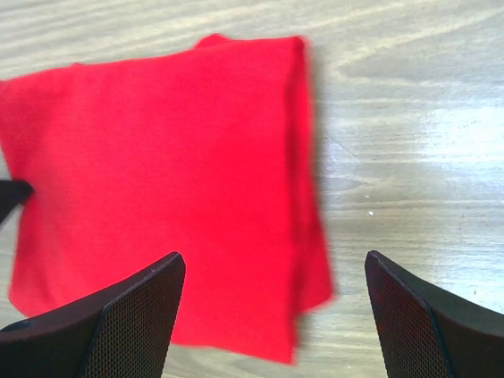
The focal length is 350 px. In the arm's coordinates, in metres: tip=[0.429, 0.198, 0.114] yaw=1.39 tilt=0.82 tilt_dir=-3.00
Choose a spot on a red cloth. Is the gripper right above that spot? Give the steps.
Red cloth: at (150, 157)
Where the gripper would land: (322, 227)
Error right in the picture ~ -0.126 m
Error up in the picture ~ 0.049 m
Picture right, in the arm's axes = (cos(yaw), sin(yaw)) = (cos(1.39), sin(1.39)) = (0.180, 0.984)
Picture up, in the arm's axes = (-sin(yaw), cos(yaw)) = (-0.984, 0.180)
Move = error right * picture right + error up * picture up = -0.126 * (0.180, 0.984) + 0.049 * (-0.984, 0.180) = (-0.071, -0.115) m
New position = tip + move = (0.429, 0.198) + (-0.071, -0.115) = (0.358, 0.083) m
Distance to move = sqrt((-0.071)**2 + (-0.115)**2) = 0.135 m
Lined up (within 0.02 m)? 0.135 >= 0.02, so no
